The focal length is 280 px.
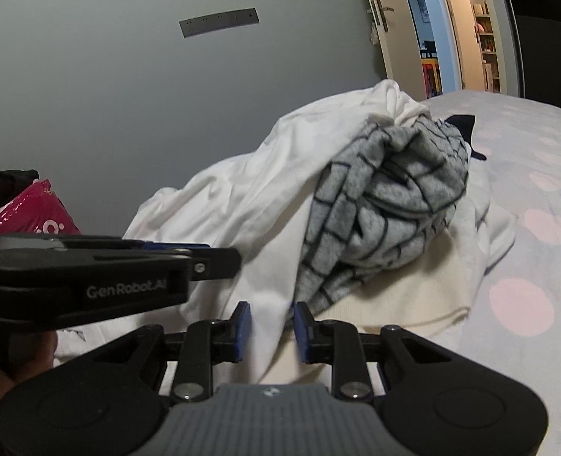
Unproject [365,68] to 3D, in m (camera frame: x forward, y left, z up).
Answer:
(1.481, -0.532, 0.995)

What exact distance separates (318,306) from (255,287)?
0.159 ft

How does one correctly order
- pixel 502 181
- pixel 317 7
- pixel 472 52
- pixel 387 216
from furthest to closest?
pixel 472 52 → pixel 317 7 → pixel 502 181 → pixel 387 216

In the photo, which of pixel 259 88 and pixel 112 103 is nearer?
pixel 112 103

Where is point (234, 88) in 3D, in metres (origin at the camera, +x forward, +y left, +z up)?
(1.148, 0.204, 0.637)

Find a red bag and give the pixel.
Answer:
(31, 213)

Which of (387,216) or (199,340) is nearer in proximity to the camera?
(199,340)

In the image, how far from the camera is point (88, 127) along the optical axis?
0.88m

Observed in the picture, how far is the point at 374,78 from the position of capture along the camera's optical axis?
1.55 meters

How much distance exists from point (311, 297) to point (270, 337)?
0.04 meters

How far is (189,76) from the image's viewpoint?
3.342ft

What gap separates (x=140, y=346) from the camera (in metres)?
0.07

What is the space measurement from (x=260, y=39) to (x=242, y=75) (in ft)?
0.70

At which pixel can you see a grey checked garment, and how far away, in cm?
(388, 198), 17.4 cm

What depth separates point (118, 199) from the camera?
41.80 inches

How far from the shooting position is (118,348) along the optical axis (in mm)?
67

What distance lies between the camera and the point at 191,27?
0.93 m

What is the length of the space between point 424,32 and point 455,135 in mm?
3624

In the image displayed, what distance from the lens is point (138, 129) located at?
39.34 inches
